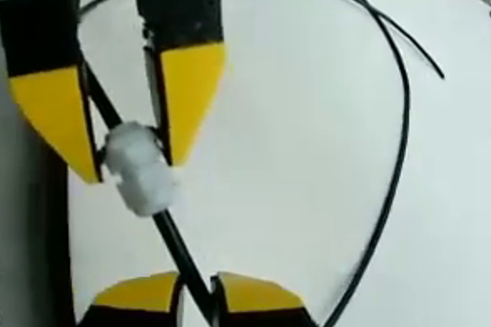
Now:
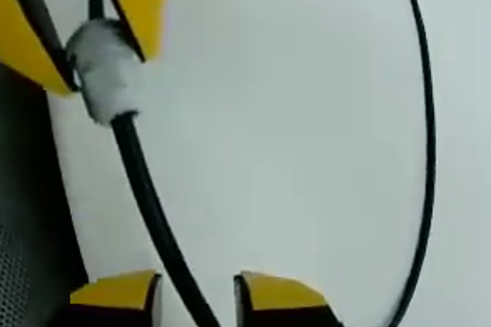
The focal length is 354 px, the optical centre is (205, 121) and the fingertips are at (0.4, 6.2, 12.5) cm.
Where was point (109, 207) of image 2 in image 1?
[93, 252]
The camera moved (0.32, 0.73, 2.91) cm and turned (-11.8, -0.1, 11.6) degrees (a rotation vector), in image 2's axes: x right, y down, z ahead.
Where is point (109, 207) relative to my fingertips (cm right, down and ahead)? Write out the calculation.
Same point in image 1: (93, 252)
Lens distortion: too large to triangulate
Depth ≈ 17.6 cm
Right of the camera ≈ -5.0 cm
Down from the camera ≈ 4.5 cm
From the fingertips = (right, down, depth) - fingertips = (-5.0, 4.5, 17.6) - (0.4, 6.2, 12.5) = (-5.4, -1.7, 5.1) cm
Would closing now pinch that exact spot? no
